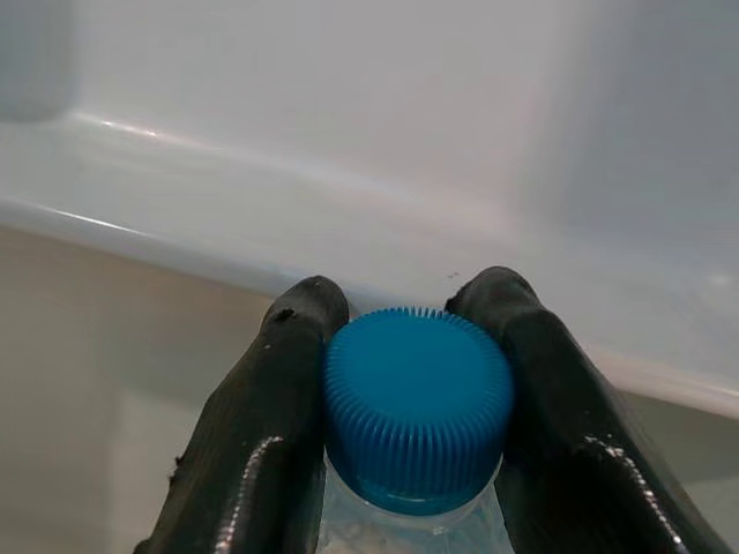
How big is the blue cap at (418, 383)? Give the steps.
Real span ~ 3.2 cm
Opposite edges: (418, 308), (418, 514)
Span in the image = 514 - 308 = 206 px
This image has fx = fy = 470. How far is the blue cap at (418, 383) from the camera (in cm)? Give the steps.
Distance from the camera = focal length * real span / span in the image = 470 * 3.2 / 206 = 7.3 cm
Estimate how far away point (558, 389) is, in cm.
6.3
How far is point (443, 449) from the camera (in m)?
0.063
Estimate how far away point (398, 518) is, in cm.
7.3
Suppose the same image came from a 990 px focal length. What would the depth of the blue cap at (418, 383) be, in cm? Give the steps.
Distance from the camera = focal length * real span / span in the image = 990 * 3.2 / 206 = 15.4 cm
